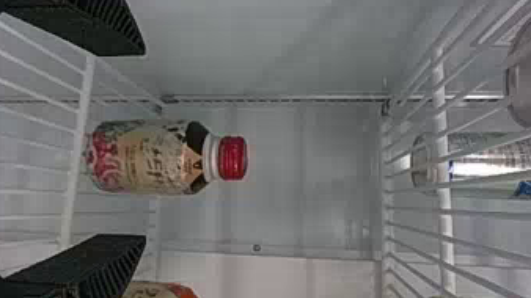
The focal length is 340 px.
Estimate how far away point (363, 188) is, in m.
0.42
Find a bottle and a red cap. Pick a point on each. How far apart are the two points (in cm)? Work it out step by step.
Bottle: at (161, 157), depth ≈ 27.0 cm
Red cap: at (233, 149), depth ≈ 28.0 cm
Difference in the image plane ≈ 5.6 cm
Depth difference = 28.0 - 27.0 = 1.0 cm
Distance = sqrt(difference in the image plane^2 + depth difference^2) = sqrt(5.6^2 + 1.0^2) = 5.7 cm
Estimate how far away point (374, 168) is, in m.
0.43
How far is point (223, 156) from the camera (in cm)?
27.8
